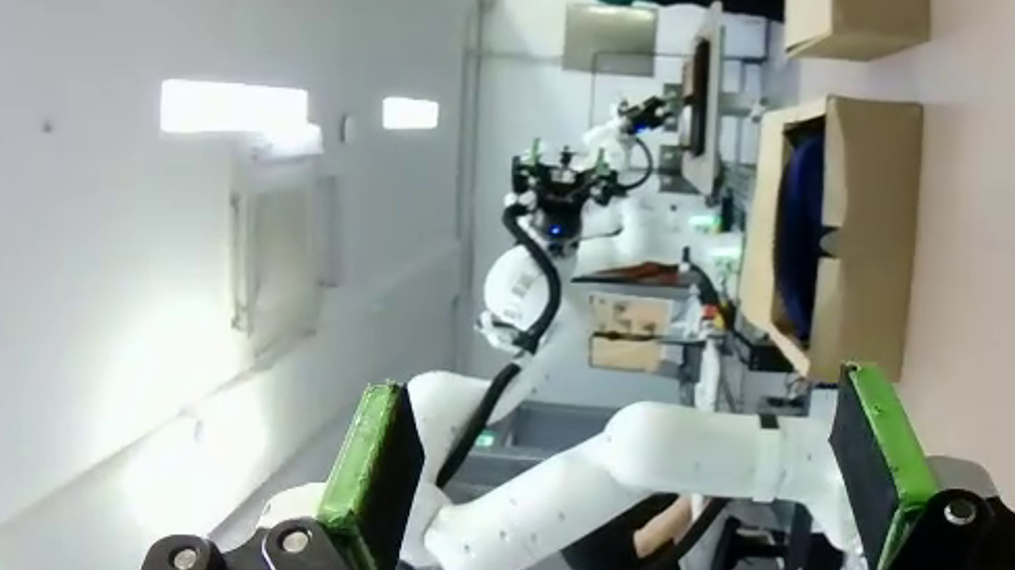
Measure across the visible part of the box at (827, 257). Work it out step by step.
Actual span ≈ 23.5 cm
Opposite edges: (815, 378), (845, 99)
Span in pixels = √((845 - 815)² + (378 - 99)²) = 281 px
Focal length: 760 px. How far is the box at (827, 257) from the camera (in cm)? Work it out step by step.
Depth = focal length × actual span / span in pixels = 760 × 23.5 / 281 = 63.6 cm
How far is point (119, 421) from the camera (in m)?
1.84
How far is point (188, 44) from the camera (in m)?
2.18
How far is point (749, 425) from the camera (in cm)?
91.2
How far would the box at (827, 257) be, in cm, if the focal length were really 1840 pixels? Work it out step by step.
Depth = focal length × actual span / span in pixels = 1840 × 23.5 / 281 = 153.9 cm
